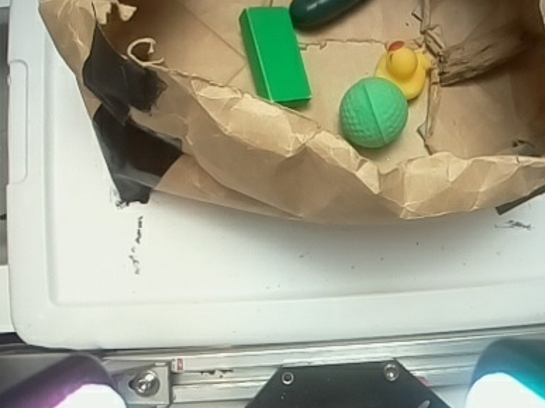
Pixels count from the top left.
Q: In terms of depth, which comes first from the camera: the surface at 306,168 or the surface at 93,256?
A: surface at 306,168
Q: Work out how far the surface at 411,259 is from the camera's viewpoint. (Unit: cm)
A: 29.7
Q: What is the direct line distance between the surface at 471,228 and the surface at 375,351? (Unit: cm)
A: 10.1
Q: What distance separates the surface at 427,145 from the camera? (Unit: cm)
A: 29.1
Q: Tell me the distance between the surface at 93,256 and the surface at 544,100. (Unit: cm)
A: 29.9
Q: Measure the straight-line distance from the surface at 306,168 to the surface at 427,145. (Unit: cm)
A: 13.1
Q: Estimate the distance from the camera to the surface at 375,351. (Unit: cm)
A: 29.4
